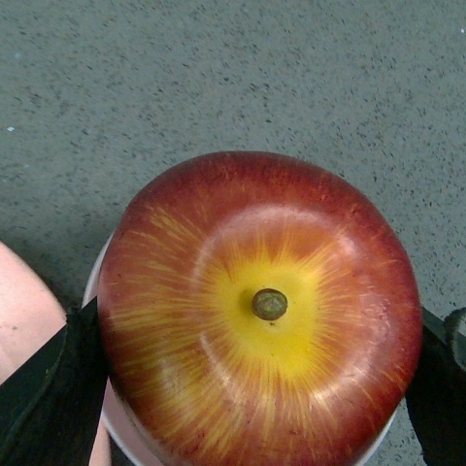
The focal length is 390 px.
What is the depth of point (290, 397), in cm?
7.1
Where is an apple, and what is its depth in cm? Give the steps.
Position in the image: (258, 301)
Endpoints: (99, 308), (419, 308)
Span in the image = 419 - 99 = 320 px
Real span ~ 6.6 cm
Distance = focal length * real span / span in the image = 390 * 6.6 / 320 = 8.0 cm
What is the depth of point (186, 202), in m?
0.080
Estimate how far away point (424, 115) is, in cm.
24.4
